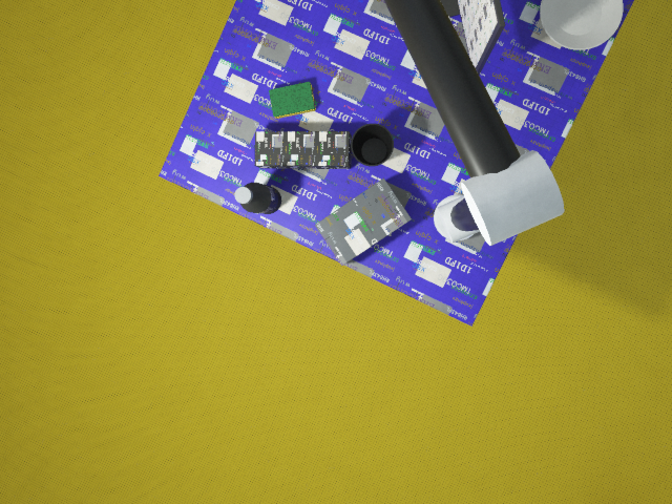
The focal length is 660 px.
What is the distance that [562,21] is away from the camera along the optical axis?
1346 millimetres

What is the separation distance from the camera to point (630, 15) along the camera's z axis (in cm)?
219.3

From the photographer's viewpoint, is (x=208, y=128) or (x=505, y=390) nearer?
(x=208, y=128)

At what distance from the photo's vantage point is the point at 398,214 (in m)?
1.323

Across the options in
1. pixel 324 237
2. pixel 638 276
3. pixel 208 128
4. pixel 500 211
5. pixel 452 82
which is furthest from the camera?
pixel 638 276

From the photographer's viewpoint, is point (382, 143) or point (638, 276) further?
point (638, 276)

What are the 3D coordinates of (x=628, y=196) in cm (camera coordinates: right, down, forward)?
(96.5, -18.2, 221.5)

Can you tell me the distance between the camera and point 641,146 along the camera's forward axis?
220.5 centimetres

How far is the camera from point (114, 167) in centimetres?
237.8

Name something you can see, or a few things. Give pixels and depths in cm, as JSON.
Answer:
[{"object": "box", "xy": [362, 222], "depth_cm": 133.1}, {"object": "bottle", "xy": [258, 198], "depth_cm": 124.8}, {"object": "sponge", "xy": [292, 100], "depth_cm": 137.9}]

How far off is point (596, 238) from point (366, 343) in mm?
848

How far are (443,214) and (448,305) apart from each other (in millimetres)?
277

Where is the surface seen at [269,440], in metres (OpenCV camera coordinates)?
(-0.239, 0.675, 2.362)

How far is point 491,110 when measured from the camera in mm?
682

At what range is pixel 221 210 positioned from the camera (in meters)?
2.347

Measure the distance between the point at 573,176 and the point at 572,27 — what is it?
960 mm

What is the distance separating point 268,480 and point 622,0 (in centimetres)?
186.5

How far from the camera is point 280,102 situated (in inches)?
54.40
